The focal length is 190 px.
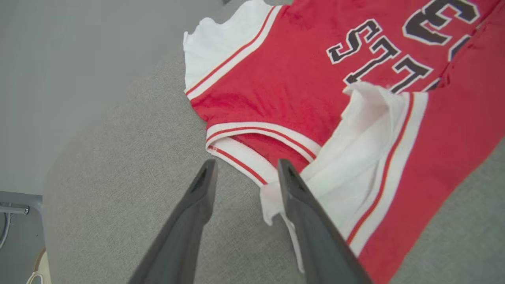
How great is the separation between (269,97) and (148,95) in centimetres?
17.2

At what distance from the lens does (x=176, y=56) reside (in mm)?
273

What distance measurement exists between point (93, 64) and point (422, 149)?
664mm

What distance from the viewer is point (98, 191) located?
229 mm

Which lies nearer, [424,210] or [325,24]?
[424,210]

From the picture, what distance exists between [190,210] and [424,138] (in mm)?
162

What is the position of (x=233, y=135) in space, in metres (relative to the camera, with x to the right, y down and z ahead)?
(-0.017, -0.015, 0.186)

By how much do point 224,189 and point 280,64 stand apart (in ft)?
0.449

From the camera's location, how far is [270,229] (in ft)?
0.516

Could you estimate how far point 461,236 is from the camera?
0.128 meters

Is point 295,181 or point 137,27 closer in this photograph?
point 295,181

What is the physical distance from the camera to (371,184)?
0.139 m

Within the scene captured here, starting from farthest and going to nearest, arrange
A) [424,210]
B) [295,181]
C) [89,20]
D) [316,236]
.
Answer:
[89,20] → [424,210] → [295,181] → [316,236]

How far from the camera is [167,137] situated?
0.717ft

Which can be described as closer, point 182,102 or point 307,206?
point 307,206

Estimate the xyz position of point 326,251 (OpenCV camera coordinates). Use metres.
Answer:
(0.024, 0.032, 0.061)

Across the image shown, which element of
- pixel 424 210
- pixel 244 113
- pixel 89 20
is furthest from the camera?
pixel 89 20

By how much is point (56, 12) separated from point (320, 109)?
0.563 metres

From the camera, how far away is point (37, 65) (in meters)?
0.408

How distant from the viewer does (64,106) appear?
19.86 inches

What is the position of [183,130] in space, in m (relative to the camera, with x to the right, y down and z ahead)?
(-0.076, -0.024, 0.215)

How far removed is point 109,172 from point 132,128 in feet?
0.198

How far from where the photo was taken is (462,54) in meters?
0.149
